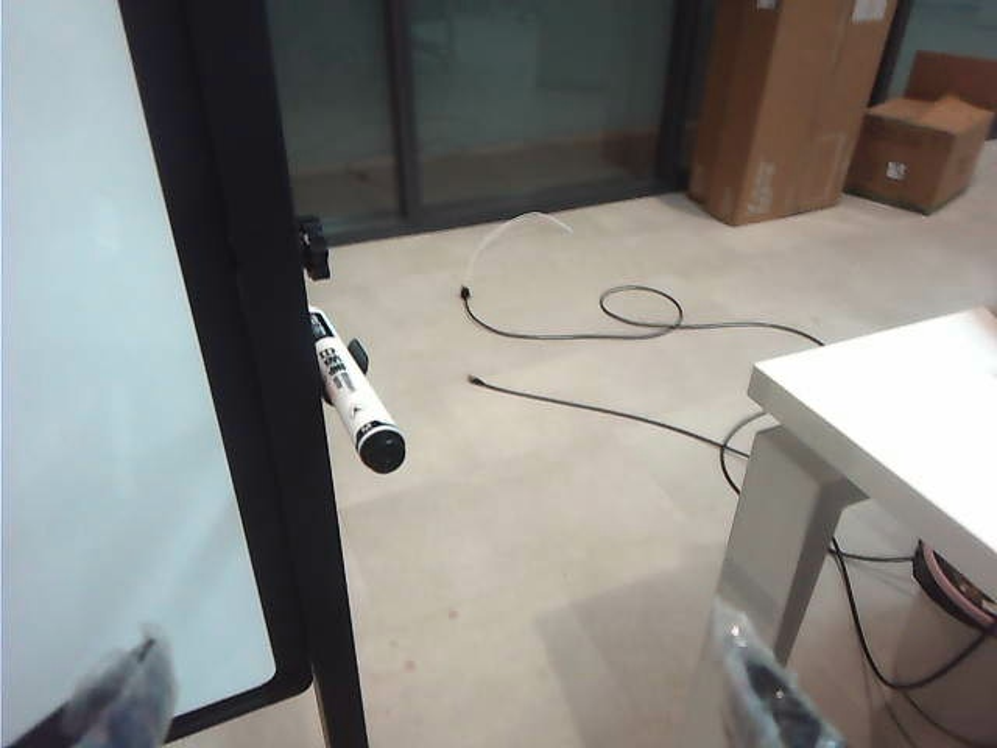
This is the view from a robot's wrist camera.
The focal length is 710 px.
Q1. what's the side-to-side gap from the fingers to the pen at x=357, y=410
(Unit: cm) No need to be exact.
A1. left: 4 centimeters

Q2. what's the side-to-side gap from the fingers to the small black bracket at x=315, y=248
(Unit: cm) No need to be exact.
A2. left: 6 centimeters

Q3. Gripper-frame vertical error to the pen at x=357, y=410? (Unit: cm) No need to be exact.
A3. down: 5 centimeters

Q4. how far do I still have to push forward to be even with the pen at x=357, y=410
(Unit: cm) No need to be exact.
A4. approx. 13 centimeters

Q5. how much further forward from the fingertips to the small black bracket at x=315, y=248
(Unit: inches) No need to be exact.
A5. approx. 7 inches

